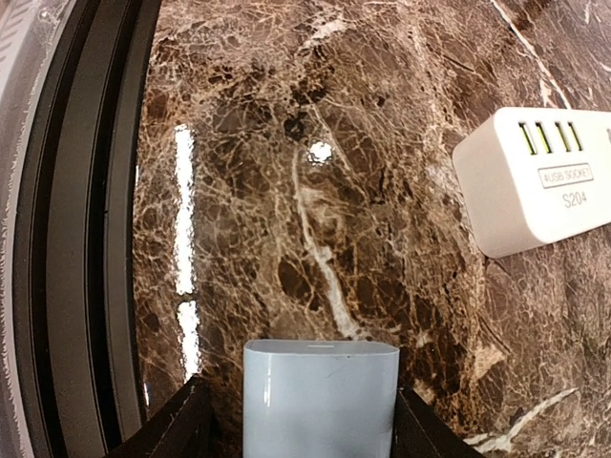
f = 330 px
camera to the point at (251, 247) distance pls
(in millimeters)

108 mm

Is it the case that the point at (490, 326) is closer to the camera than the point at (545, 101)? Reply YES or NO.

YES

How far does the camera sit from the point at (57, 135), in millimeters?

112 mm

